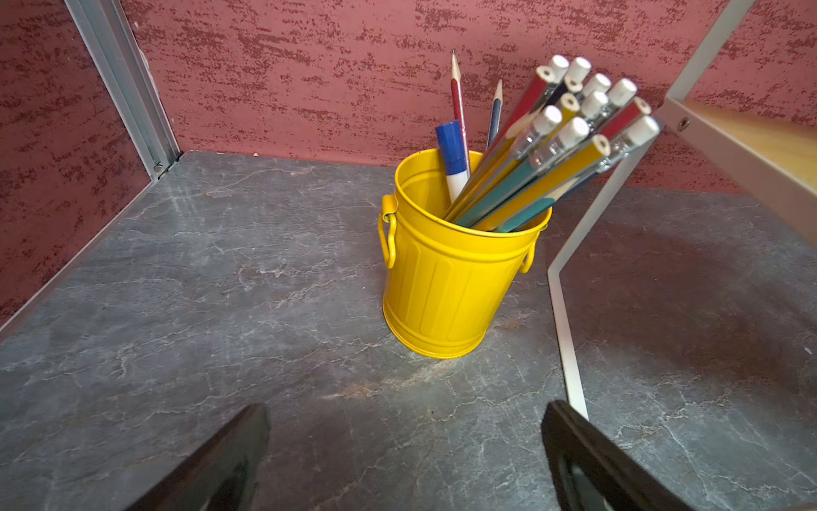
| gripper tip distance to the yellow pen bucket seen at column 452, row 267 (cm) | 8.3 |
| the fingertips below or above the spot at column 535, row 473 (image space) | above |
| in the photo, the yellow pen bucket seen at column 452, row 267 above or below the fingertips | above |
